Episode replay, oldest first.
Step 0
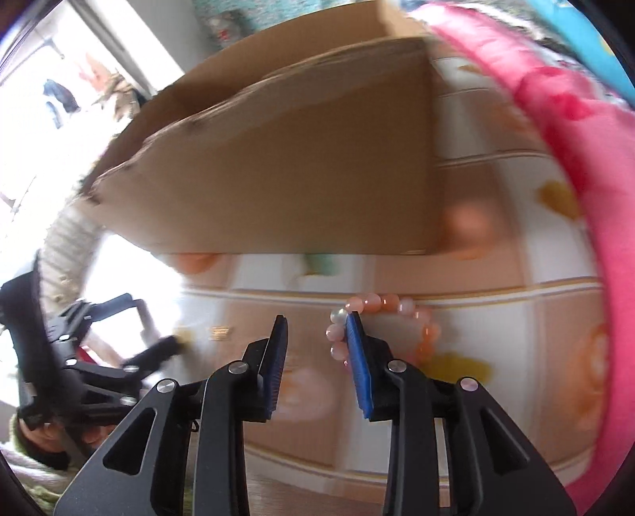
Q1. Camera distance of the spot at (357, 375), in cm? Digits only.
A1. 7.7

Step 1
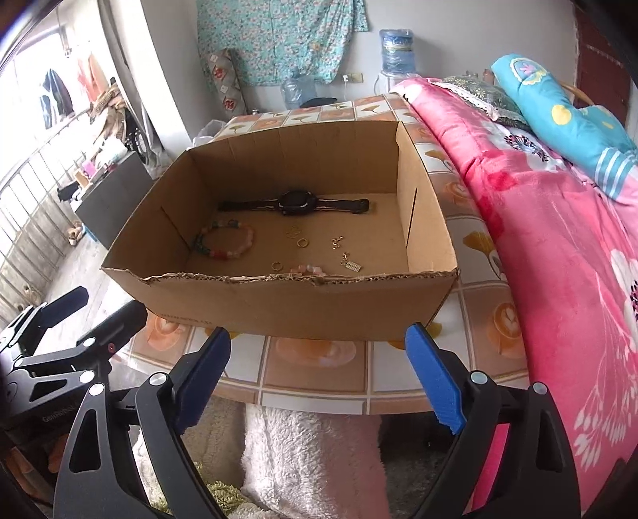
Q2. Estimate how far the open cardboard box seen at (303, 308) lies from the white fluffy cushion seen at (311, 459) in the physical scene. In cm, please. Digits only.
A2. 14.7

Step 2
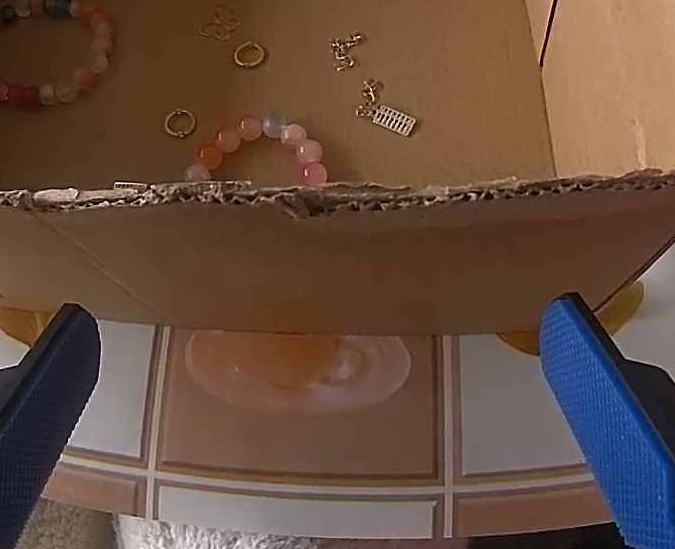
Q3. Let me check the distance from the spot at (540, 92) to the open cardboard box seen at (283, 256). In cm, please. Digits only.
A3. 15.4

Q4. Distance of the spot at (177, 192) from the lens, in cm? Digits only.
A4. 10.6

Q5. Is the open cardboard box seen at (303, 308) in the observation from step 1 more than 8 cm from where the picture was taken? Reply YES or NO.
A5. YES.

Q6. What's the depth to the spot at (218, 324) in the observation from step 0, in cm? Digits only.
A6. 14.9

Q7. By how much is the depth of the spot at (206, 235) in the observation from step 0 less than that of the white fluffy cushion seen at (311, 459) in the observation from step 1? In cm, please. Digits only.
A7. 3.6

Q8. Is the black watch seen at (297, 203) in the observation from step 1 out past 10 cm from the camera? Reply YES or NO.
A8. YES.

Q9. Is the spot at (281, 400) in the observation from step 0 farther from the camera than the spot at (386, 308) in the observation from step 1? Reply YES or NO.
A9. NO.

